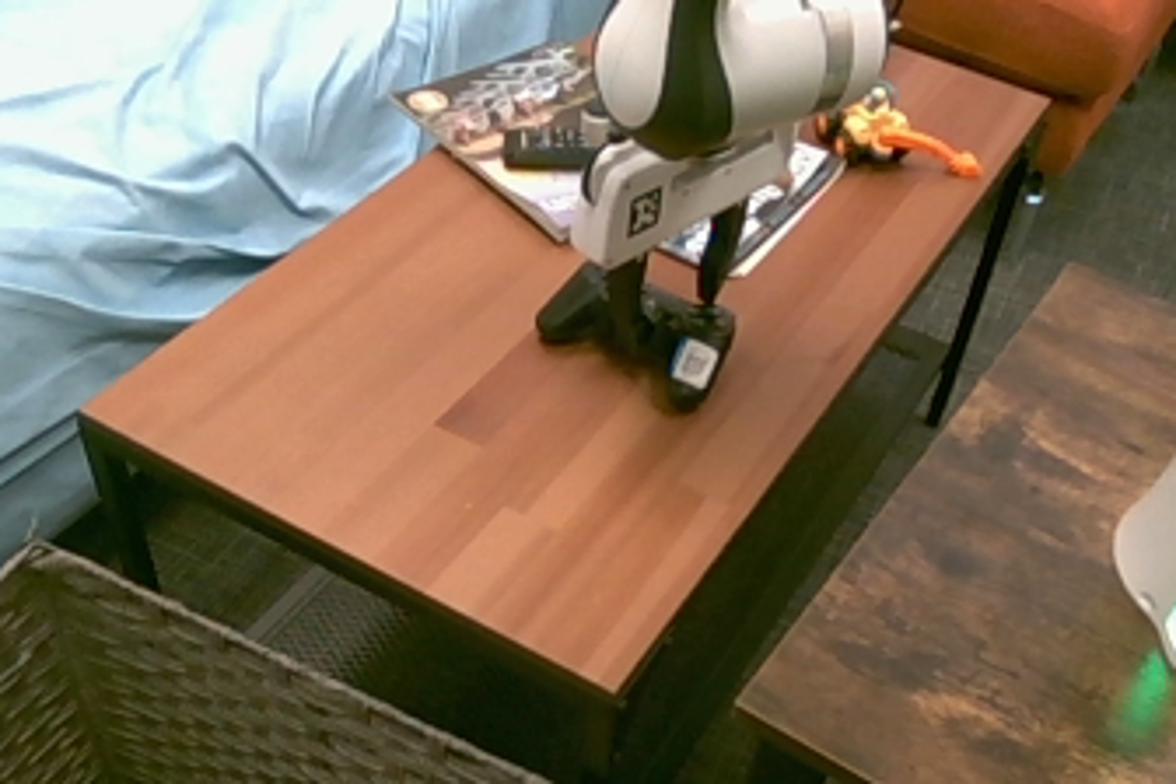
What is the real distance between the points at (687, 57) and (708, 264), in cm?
33.5
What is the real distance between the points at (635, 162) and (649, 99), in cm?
14.3
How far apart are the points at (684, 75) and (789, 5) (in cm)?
7.9
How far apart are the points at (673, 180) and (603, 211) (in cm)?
6.6
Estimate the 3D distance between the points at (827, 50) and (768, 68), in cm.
4.6
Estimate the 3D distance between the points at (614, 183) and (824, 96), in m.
0.159
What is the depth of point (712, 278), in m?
1.066
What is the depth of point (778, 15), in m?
0.755
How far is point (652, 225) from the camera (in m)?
0.942
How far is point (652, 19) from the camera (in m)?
0.740
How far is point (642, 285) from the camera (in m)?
0.985
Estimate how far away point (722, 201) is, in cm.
98.6
